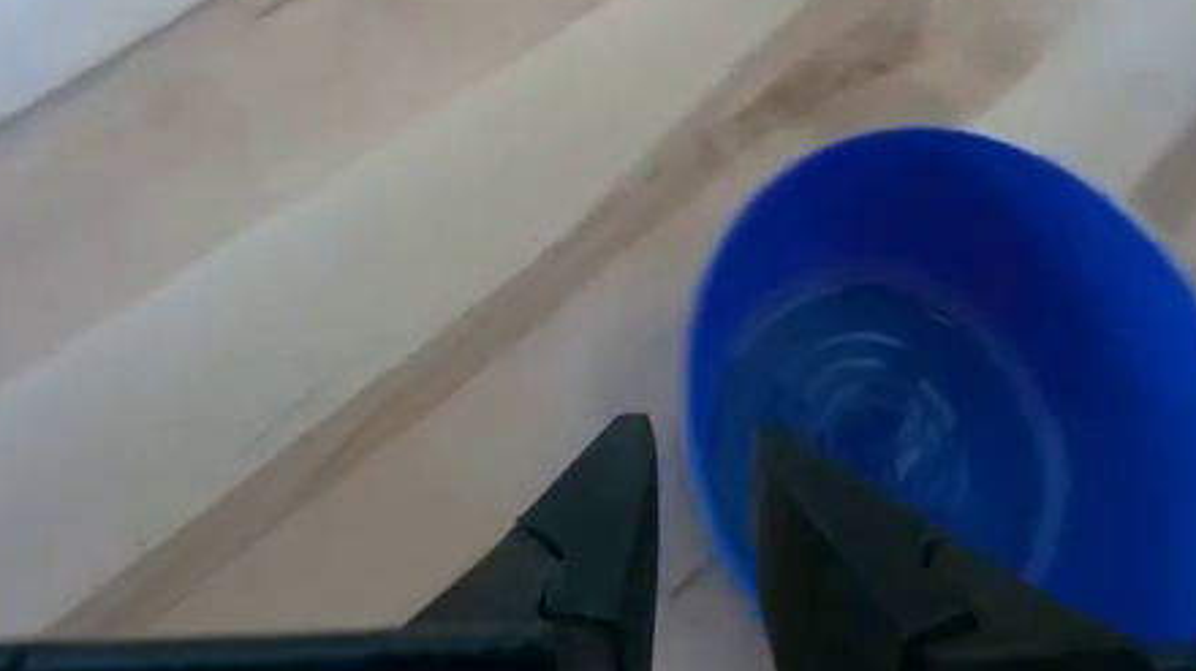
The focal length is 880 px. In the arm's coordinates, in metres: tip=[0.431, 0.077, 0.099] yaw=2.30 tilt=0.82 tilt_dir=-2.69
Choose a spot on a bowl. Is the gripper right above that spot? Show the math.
Bowl: pixel (982, 406)
Where the gripper would land: (573, 556)
Gap right in the image ≈ 0.096 m
Gap up in the image ≈ 0.037 m
Image right, in the arm's axes = (cos(yaw), sin(yaw)) = (cos(2.30), sin(2.30)) = (-0.666, 0.746)
Image up, in the arm's axes = (-sin(yaw), cos(yaw)) = (-0.746, -0.666)
Move = gap right × image right + gap up × image up = 0.096 × (-0.666, 0.746) + 0.037 × (-0.746, -0.666) = (-0.092, 0.047) m
Target = tip + move = (0.431, 0.077) + (-0.092, 0.047) = (0.339, 0.124) m
Length of the move = √((-0.092)² + 0.047²) = 0.103 m
Lined up (within 0.02 m)? 0.103 ≥ 0.02, so no
